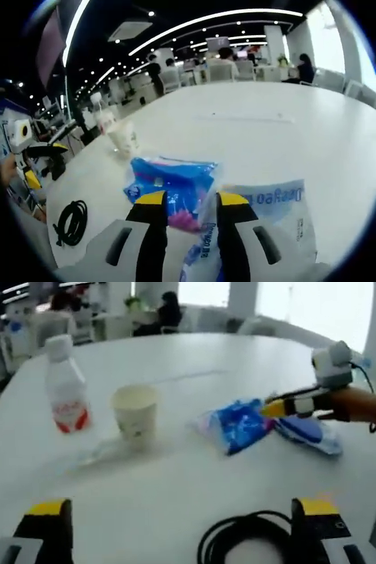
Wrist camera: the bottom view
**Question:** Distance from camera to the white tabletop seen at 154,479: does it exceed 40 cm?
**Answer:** No.

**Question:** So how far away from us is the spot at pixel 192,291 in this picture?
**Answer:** About 342.0 cm.

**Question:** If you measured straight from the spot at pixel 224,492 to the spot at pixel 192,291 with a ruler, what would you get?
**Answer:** About 435.0 cm.

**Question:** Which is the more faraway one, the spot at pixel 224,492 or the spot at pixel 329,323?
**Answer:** The spot at pixel 329,323.

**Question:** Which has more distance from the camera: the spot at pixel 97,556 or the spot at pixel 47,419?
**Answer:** The spot at pixel 47,419.

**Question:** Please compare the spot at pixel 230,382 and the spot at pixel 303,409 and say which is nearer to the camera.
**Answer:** The spot at pixel 303,409.

